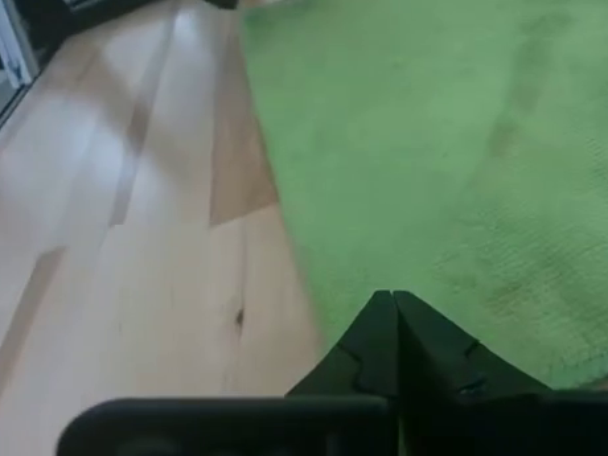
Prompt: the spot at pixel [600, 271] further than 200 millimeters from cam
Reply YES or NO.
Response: NO

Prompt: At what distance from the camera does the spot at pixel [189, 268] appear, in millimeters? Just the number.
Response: 167

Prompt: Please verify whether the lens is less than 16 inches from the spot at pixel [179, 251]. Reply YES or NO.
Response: YES

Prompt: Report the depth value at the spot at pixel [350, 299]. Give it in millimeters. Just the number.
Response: 131

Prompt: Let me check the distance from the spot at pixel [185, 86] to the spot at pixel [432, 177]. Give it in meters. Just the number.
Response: 0.196

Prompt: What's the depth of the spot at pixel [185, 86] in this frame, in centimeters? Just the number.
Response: 28.7

